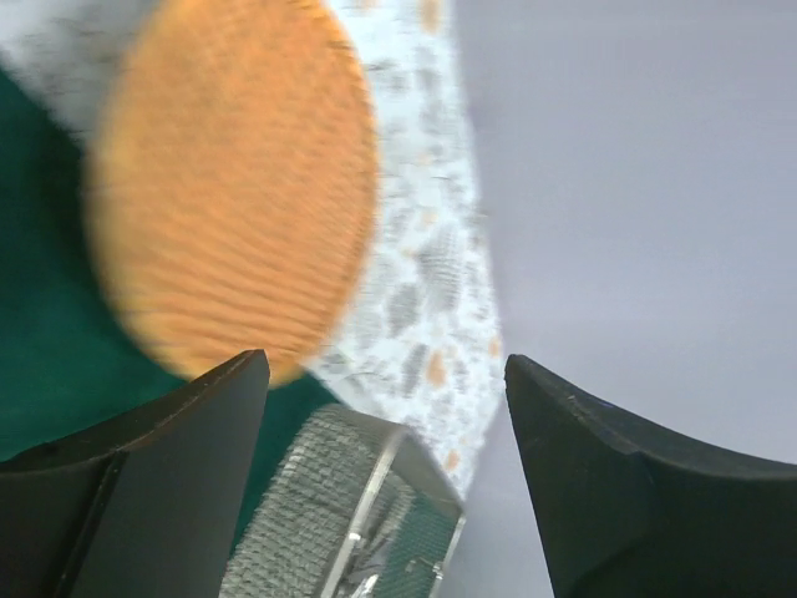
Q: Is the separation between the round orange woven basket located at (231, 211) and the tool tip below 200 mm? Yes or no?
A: yes
